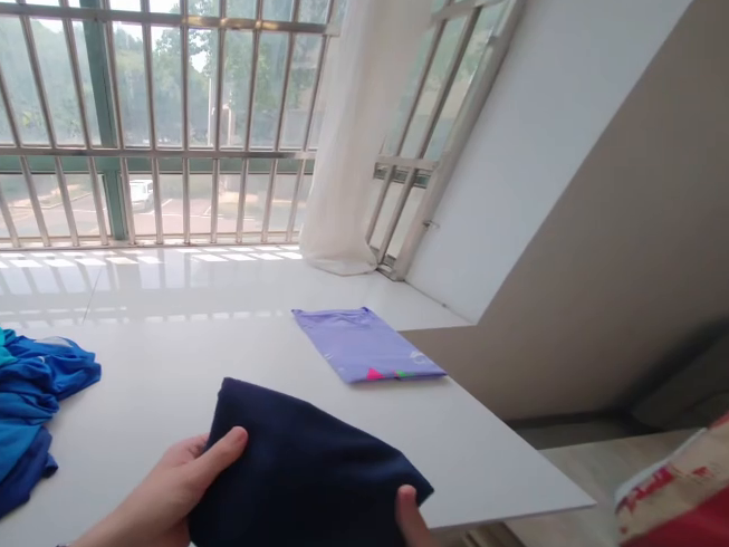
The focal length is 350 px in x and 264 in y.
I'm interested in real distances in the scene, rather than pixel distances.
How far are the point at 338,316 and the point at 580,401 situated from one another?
3.836 feet

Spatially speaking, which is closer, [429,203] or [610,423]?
[429,203]

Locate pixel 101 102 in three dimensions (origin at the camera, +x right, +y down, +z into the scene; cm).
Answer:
(-71.7, -66.7, 81.2)

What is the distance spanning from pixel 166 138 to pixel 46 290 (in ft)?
3.02

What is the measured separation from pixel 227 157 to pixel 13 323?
1356 millimetres

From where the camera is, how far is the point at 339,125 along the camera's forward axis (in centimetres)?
107.9

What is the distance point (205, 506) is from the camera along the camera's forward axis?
22.7 cm

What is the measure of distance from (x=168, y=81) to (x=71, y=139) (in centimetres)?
36.4

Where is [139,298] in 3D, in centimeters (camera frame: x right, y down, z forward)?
(-91.5, 14.1, 125.8)

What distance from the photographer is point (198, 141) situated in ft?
3.26

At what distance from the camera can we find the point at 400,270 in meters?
1.19

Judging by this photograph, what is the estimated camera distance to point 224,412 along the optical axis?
264 millimetres

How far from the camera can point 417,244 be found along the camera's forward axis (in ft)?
3.69

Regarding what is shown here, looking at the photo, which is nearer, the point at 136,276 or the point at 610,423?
the point at 136,276

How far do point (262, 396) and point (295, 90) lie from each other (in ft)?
3.84

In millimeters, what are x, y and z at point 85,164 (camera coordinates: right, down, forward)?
(-839, -469, 872)

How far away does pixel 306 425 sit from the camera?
284 millimetres

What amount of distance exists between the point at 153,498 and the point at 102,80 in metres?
1.22

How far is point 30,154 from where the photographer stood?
0.75 metres

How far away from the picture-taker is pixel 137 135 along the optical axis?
0.89 m
